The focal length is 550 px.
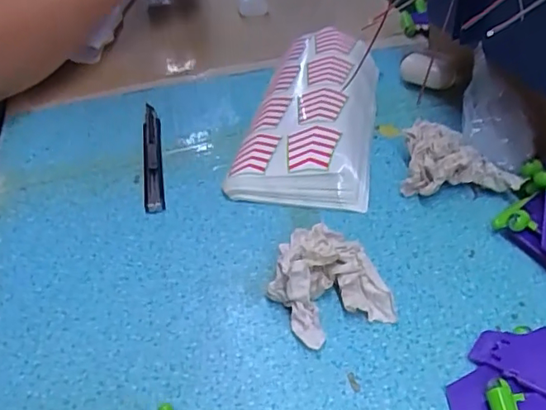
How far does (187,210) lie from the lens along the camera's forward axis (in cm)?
41.6

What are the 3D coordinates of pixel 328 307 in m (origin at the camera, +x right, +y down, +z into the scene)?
(0.035, 0.064, 0.342)

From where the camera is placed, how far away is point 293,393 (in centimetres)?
30.2

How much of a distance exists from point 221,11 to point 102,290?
0.414 meters

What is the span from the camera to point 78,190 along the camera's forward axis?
435 mm

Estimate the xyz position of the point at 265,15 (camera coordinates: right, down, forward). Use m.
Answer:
(-0.009, -0.231, 0.670)

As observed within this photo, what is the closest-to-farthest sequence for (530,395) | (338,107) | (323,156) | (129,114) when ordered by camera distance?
(530,395) < (323,156) < (338,107) < (129,114)

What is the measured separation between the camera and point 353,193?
1.322ft

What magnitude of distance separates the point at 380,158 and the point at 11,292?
0.288 m

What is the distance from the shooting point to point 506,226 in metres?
0.367

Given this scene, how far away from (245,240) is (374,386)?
0.138m

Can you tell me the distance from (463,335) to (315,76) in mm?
259

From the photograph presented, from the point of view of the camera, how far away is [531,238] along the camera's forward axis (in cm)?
36.4

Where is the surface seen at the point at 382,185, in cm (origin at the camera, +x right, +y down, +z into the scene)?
(8.5, -1.5, 42.5)

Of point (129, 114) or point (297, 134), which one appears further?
point (129, 114)

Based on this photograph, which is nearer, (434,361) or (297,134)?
(434,361)

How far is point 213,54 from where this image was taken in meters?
0.692

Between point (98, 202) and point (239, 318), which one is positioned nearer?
point (239, 318)

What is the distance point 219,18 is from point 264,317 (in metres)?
0.434

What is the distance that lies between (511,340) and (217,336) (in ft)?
0.553

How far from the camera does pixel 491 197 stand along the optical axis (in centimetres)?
40.8

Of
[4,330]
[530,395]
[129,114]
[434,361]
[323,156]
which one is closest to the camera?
[530,395]

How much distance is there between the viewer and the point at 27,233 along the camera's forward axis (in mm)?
405
